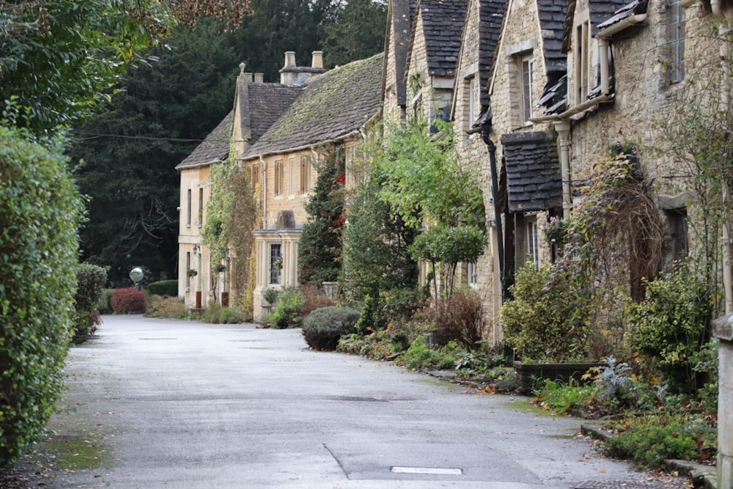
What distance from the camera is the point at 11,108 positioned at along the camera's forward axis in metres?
11.3

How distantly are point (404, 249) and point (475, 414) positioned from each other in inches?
554

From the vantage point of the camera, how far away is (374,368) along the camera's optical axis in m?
20.1

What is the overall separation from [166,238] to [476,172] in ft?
134

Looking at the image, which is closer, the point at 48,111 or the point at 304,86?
the point at 48,111

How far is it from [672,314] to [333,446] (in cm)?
491

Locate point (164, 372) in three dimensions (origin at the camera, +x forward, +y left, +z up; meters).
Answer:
(18.34, 3.49, -2.22)

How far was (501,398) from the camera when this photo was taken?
14.9 meters

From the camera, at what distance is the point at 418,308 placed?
25.2 m

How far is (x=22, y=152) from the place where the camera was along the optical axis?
309 inches

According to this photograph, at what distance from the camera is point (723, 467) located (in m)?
7.80

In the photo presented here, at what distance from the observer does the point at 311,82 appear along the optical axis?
47.7 m

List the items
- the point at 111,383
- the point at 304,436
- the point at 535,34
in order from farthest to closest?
the point at 535,34, the point at 111,383, the point at 304,436

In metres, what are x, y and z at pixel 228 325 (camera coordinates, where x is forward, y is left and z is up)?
(40.59, 5.29, -3.11)

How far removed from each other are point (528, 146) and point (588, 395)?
623 cm

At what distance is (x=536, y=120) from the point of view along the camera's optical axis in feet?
59.6

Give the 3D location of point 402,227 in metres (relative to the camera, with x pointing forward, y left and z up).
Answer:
(26.80, -0.90, 0.43)

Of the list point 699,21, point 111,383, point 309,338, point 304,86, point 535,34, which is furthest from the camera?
point 304,86

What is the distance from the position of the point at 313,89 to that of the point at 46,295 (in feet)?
124

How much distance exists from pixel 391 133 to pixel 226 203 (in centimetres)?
1932

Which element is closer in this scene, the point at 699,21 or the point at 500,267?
the point at 699,21

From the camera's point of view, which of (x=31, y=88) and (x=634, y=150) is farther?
(x=634, y=150)

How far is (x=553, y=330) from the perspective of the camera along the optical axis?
51.7 ft
